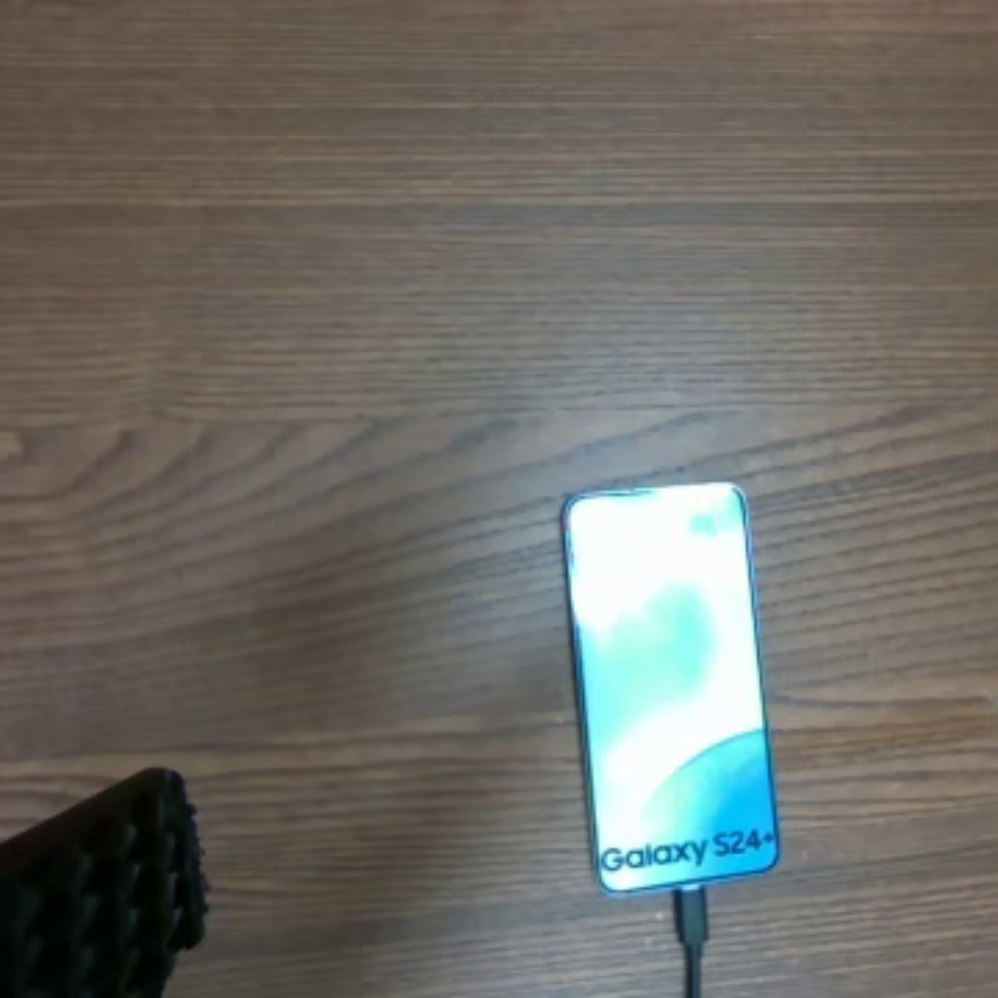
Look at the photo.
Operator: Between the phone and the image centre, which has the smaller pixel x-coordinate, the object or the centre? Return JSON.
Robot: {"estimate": "the centre"}
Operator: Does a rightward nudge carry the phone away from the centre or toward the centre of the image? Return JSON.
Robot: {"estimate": "away from the centre"}
